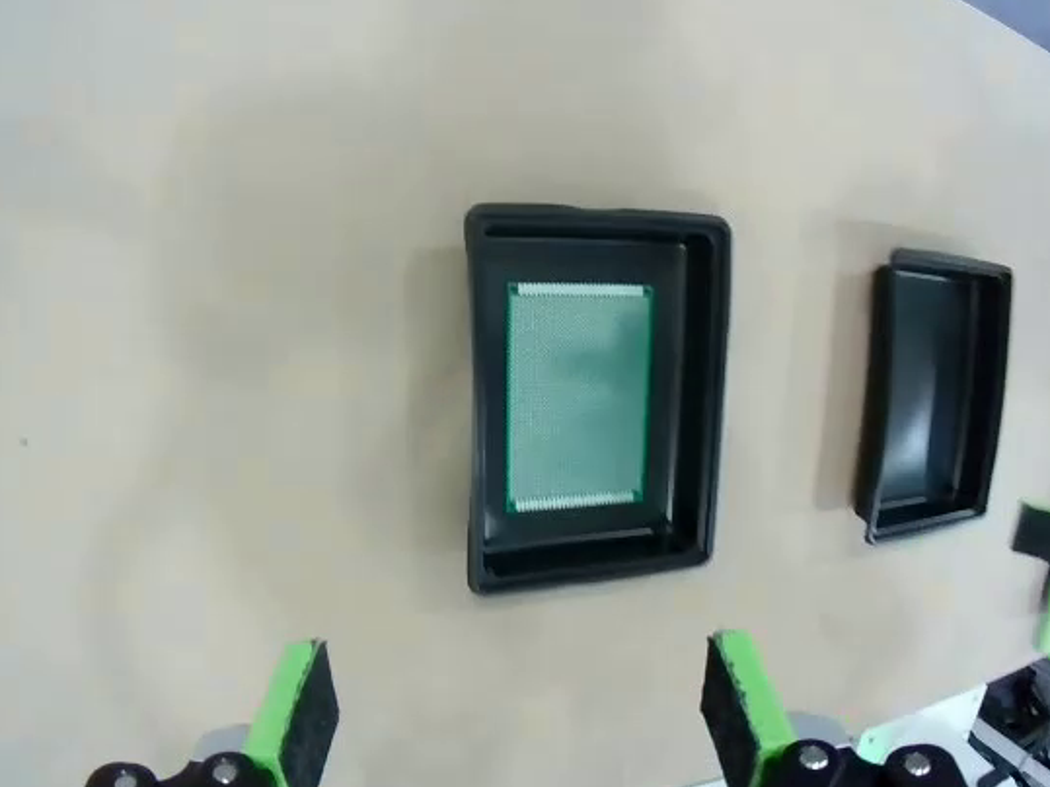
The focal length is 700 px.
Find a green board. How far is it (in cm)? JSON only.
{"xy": [579, 394], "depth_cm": 37.0}
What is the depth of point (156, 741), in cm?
35.2
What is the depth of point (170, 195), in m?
0.291
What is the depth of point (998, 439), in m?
0.439
